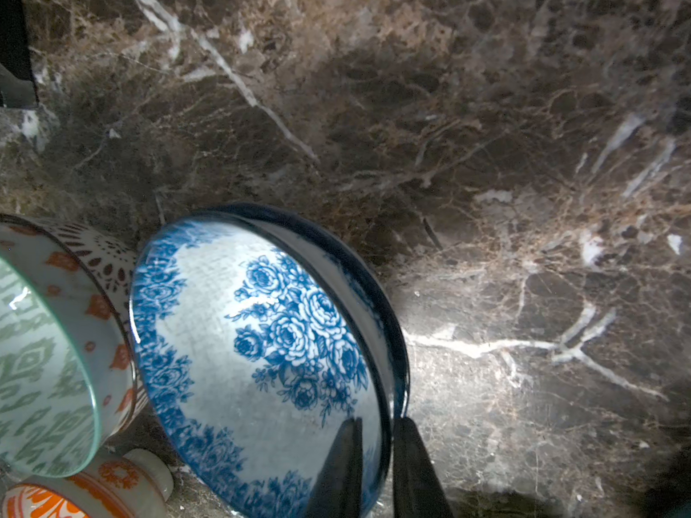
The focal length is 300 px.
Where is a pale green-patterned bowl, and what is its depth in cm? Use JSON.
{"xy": [41, 368], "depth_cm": 17.1}
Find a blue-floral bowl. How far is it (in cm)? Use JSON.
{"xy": [257, 365], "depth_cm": 15.3}
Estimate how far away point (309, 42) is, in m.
0.137
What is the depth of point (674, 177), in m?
0.118
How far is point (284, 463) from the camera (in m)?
0.137
